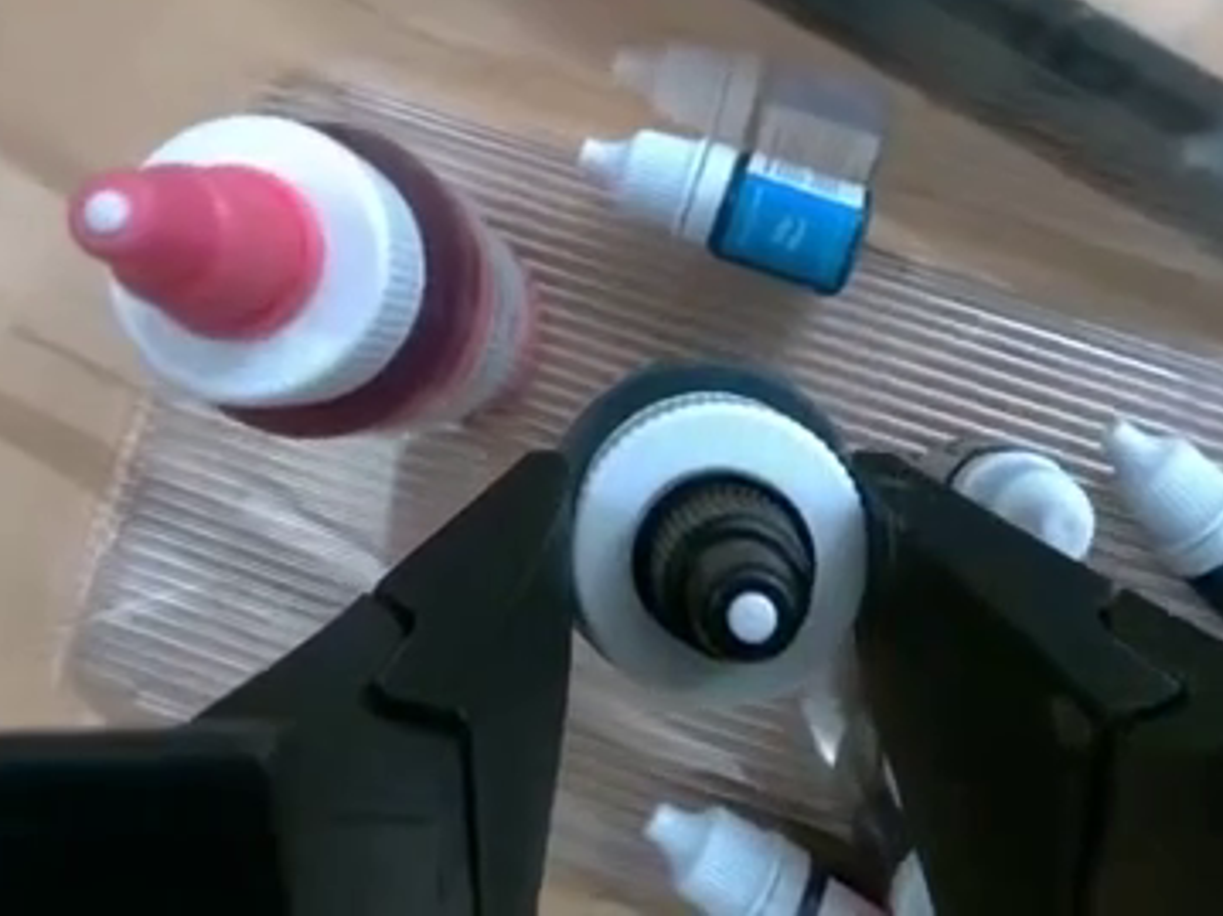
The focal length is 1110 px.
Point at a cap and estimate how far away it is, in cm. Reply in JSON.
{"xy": [659, 171], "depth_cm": 18.2}
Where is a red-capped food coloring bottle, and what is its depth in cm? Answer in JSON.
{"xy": [318, 284], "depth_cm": 9.7}
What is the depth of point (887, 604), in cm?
8.9
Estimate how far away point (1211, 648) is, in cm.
6.6
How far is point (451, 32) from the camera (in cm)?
20.3
